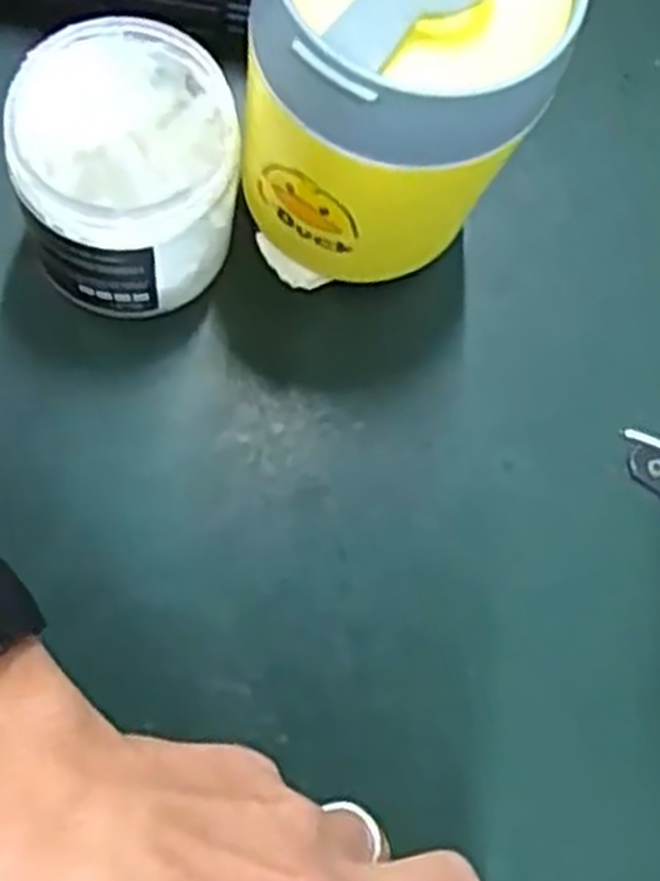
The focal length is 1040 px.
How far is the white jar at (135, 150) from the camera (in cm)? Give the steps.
Edge pixels: (120, 16), (122, 319)
Actual span ~ 10.4 cm
Apparent span = sqrt((122 - 120)**2 + (319 - 16)**2) = 303 px
Depth = focal length * actual span / apparent span = 1040 * 10.4 / 303 = 35.7 cm
